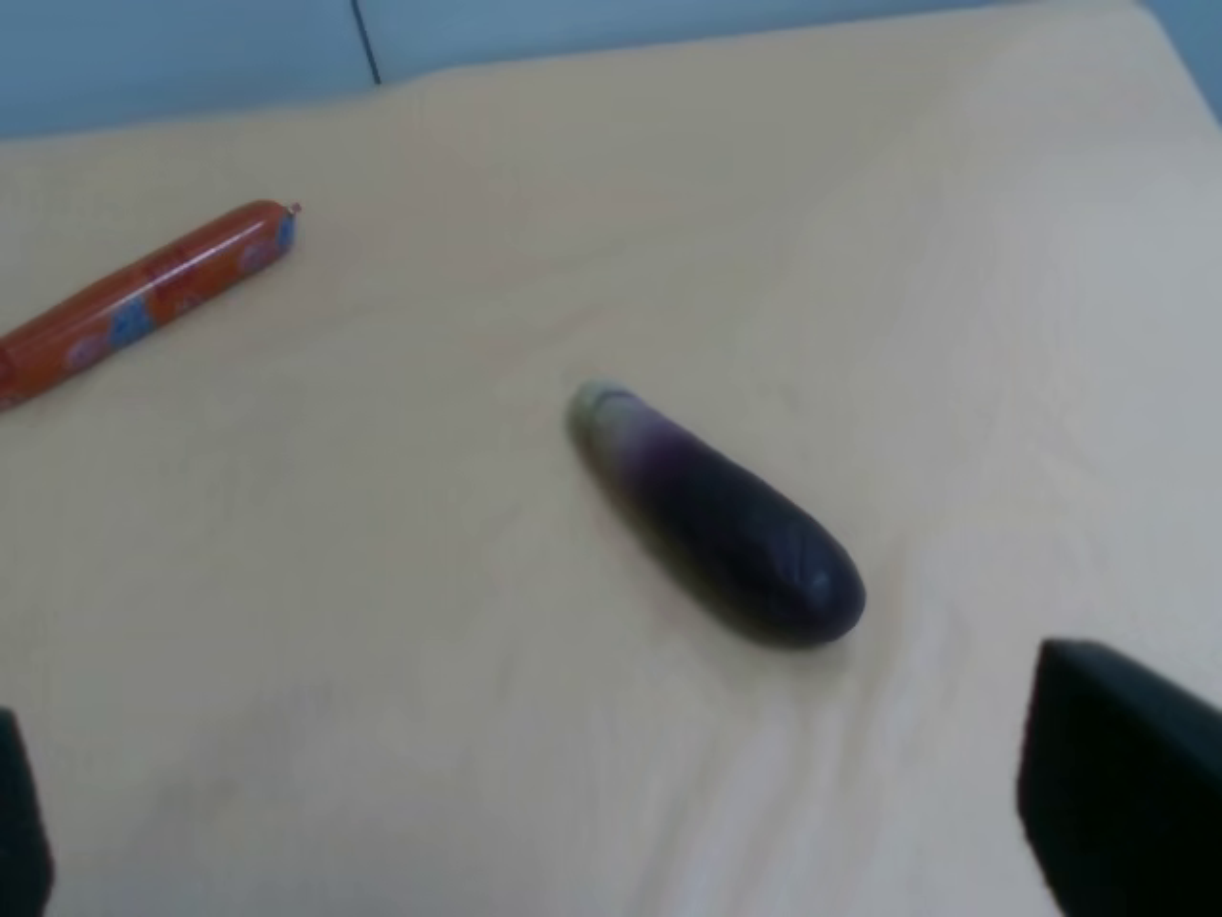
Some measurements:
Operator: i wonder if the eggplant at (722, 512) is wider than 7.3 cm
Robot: no
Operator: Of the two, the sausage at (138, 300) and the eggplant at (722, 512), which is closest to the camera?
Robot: the eggplant
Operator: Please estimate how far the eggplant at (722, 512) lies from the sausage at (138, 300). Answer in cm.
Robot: 28.9 cm
